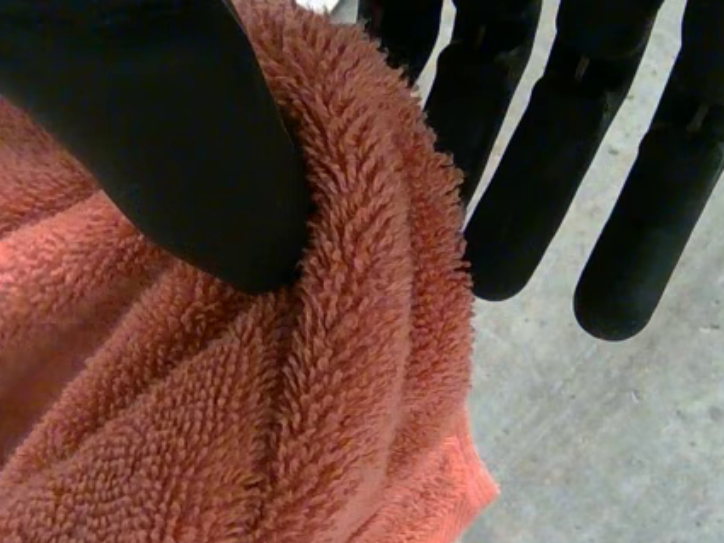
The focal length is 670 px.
Q: Is the surface at column 697, row 445 more in the foreground than the surface at column 498, row 334? Return a boolean.
A: true
Q: What distance is the surface at column 561, row 375 from the camera at, in centimeters? Leave out the unit.
A: 65.3
Q: Camera distance of the surface at column 648, row 528, in centimeters? Leave out the unit.
A: 57.6
Q: is the surface at column 581, row 382 closer than 150cm to the camera
Return a boolean.
A: true
Q: Could you estimate how far the surface at column 702, row 244 is from the camera, in centimeters? Leave out the unit.
A: 61.4
Q: What's the z-distance of the surface at column 620, row 537 from the camera, in centimeters? Leave out the unit.
A: 58.7
Q: What's the as-the-crow-flies distance from the surface at column 561, row 375 to the surface at column 581, row 382, in centimeters? Leave out the unit.
A: 2.2
